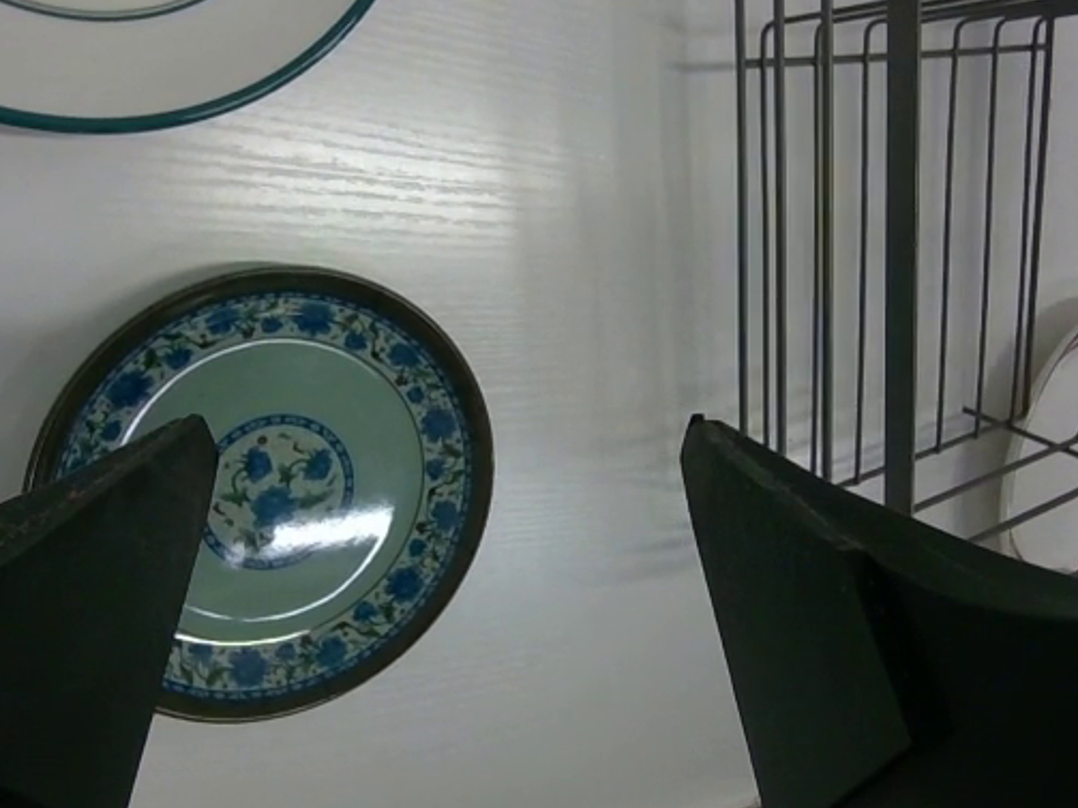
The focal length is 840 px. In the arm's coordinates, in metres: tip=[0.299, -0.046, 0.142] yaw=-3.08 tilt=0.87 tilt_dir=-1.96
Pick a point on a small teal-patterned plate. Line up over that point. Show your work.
Small teal-patterned plate: pixel (341, 408)
Going straight down, the gripper lands at: (265, 350)
Offset right in the image ≈ 0.026 m
Offset up in the image ≈ -0.023 m
Image right, in the arm's axes = (cos(yaw), sin(yaw)) = (cos(-3.08), sin(-3.08)) = (-0.998, -0.062)
Image up, in the arm's axes = (-sin(yaw), cos(yaw)) = (0.062, -0.998)
Move = offset right × image right + offset up × image up = 0.026 × (-0.998, -0.062) + (-0.023) × (0.062, -0.998) = (-0.027, 0.021) m
Goal = tip + move = (0.299, -0.046) + (-0.027, 0.021) = (0.272, -0.025) m
Length of the move = √((-0.027)² + 0.021²) = 0.034 m
Lined up before moving (within 0.02 m)? 0.034 ≥ 0.02, so no
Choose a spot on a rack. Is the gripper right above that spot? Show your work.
Rack: pixel (995, 33)
Going straight down, the gripper lands at: (265, 350)
Offset right in the image ≈ 0.360 m
Offset up in the image ≈ 0.134 m
Image right, in the arm's axes = (cos(yaw), sin(yaw)) = (cos(-3.08), sin(-3.08)) = (-0.998, -0.062)
Image up, in the arm's axes = (-sin(yaw), cos(yaw)) = (0.062, -0.998)
Move = offset right × image right + offset up × image up = 0.360 × (-0.998, -0.062) + 0.134 × (0.062, -0.998) = (-0.351, -0.156) m
Goal = tip + move = (0.299, -0.046) + (-0.351, -0.156) = (-0.052, -0.202) m
Length of the move = √((-0.351)² + (-0.156)²) = 0.384 m
Lined up (within 0.02 m)? 0.384 ≥ 0.02, so no
